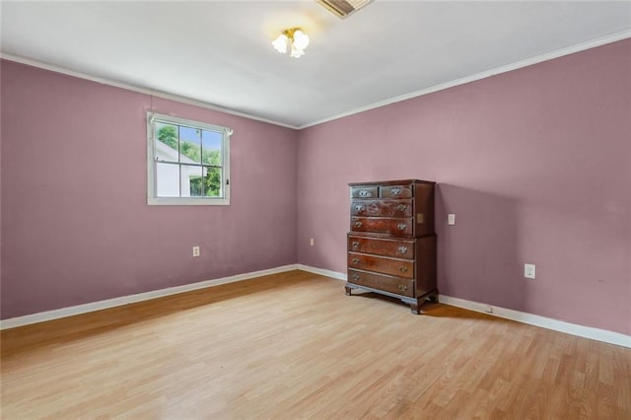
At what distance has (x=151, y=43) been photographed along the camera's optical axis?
7.65ft

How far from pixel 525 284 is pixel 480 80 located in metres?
2.02

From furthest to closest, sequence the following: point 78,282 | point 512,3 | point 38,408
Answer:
point 78,282 > point 512,3 > point 38,408

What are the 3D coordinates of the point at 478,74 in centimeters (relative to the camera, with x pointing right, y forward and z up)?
(164, 289, 136)

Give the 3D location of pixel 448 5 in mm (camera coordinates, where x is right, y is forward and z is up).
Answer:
(869, 1889, 1341)

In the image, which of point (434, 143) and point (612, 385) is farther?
point (434, 143)

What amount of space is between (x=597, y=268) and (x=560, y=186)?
71cm

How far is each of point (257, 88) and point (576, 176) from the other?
314 cm

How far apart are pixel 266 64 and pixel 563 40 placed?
247 centimetres

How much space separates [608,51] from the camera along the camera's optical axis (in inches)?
88.9

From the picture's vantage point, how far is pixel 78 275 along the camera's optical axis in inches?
113

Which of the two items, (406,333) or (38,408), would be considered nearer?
(38,408)

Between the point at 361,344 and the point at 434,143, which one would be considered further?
the point at 434,143

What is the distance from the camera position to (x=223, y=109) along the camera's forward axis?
3936 millimetres

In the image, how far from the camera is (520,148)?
8.73 feet

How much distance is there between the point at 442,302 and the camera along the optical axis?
314cm

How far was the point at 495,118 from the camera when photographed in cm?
281

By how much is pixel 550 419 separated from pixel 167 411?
198cm

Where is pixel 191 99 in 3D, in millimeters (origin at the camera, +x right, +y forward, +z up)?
(-1553, 3615, 1392)

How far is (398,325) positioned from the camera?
2.57 metres

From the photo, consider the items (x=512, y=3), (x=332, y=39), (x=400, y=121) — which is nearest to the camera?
(x=512, y=3)

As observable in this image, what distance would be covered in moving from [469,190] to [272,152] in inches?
112

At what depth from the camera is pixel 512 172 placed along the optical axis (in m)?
2.71
